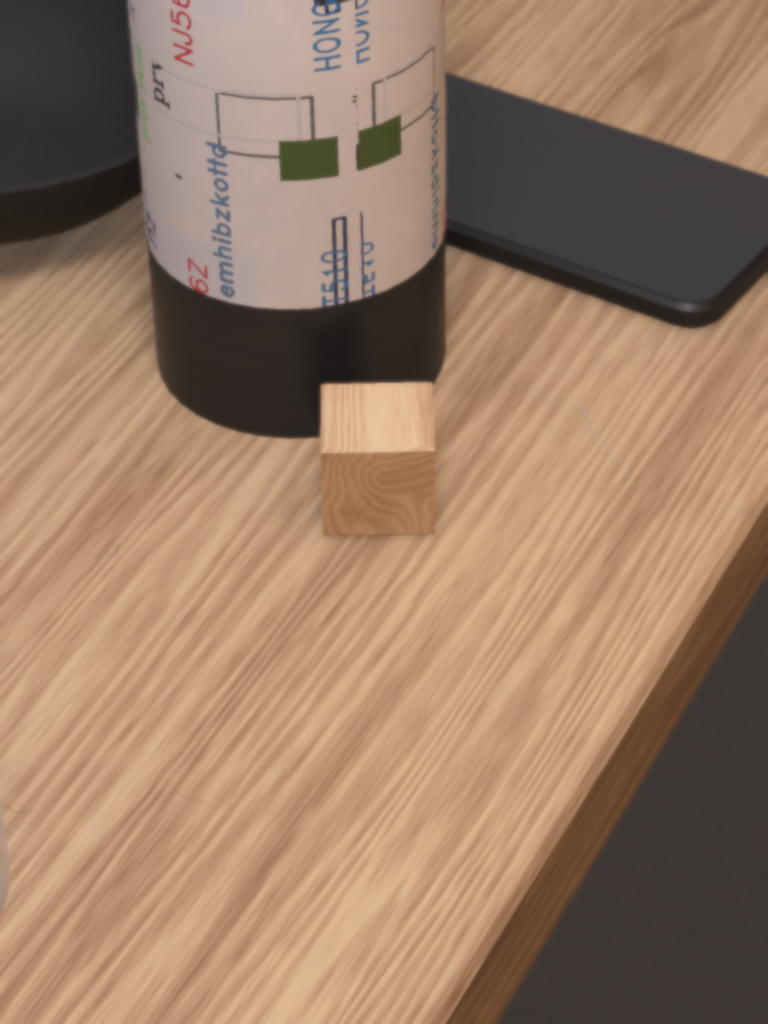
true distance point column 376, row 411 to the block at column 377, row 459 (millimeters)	15
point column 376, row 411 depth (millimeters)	712
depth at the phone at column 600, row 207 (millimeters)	814
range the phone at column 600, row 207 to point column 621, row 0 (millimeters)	131
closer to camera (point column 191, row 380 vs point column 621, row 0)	point column 191, row 380
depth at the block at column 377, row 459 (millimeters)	702
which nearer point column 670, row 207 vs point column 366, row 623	point column 366, row 623
